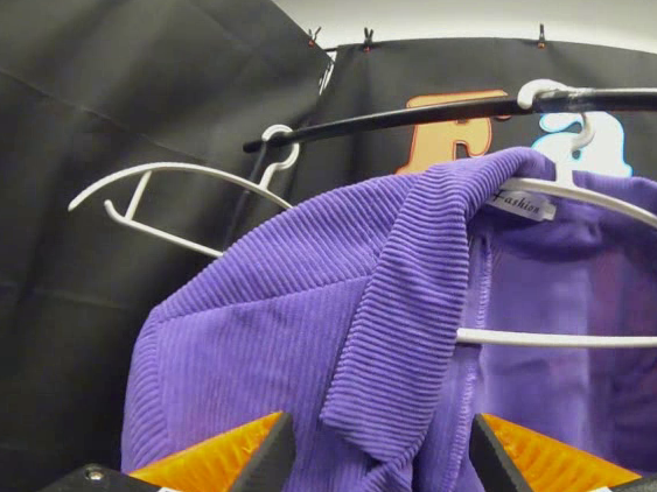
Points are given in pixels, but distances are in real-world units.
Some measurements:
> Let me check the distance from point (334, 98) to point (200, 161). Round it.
51 cm
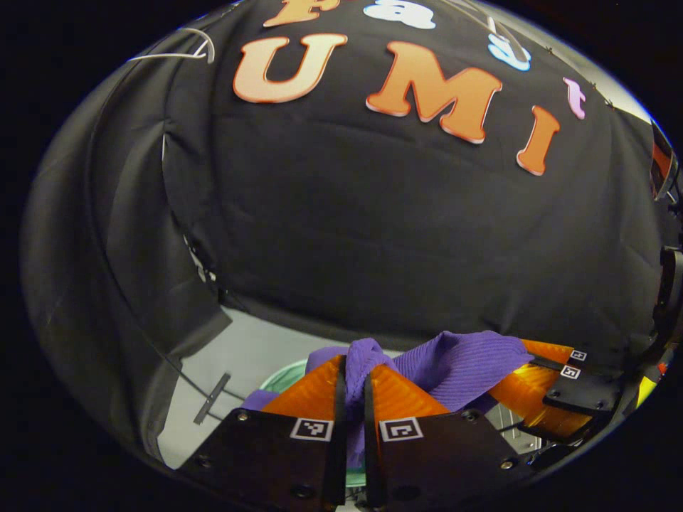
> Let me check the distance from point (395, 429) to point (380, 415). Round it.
2 cm
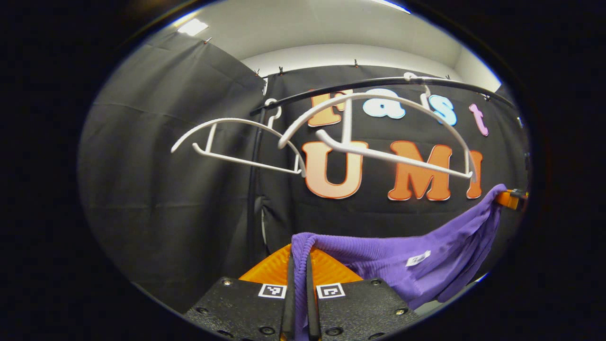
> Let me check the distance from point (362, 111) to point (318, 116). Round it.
24 cm
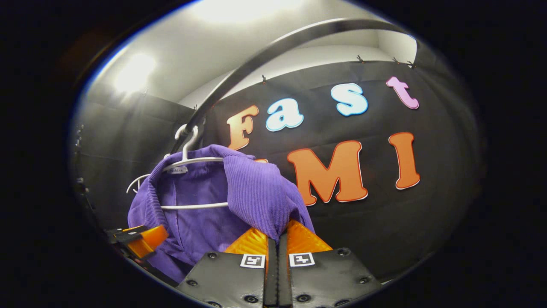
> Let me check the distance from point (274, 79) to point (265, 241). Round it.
114 cm
